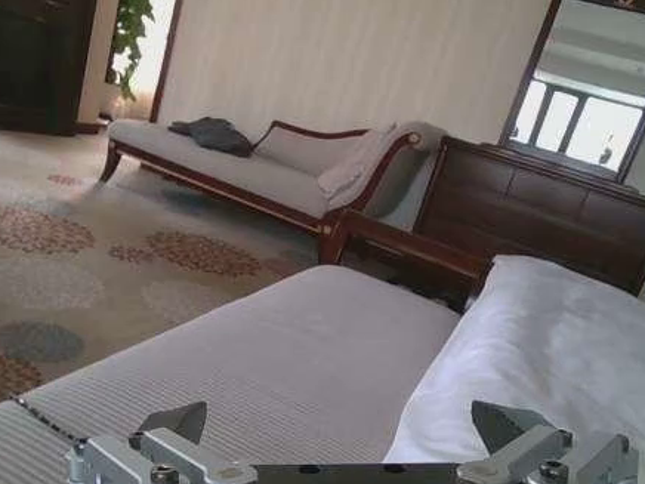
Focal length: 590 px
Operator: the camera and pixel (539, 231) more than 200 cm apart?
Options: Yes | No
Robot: Yes
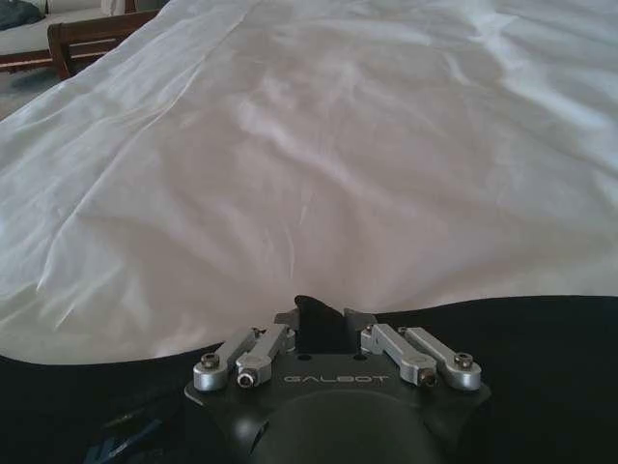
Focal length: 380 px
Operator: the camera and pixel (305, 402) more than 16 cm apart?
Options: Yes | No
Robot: No
